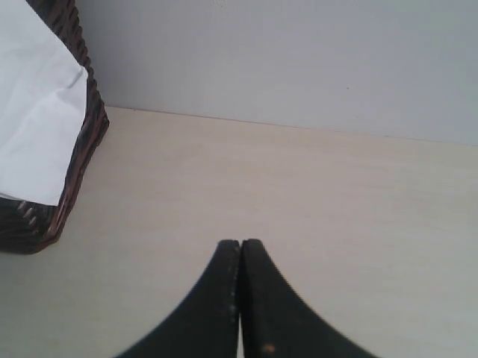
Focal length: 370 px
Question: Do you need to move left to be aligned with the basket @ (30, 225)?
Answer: yes

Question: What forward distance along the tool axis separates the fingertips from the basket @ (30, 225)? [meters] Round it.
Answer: roughly 0.22 m

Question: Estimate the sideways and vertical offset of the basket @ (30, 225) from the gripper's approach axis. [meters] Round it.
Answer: 0.20 m left, 0.11 m down

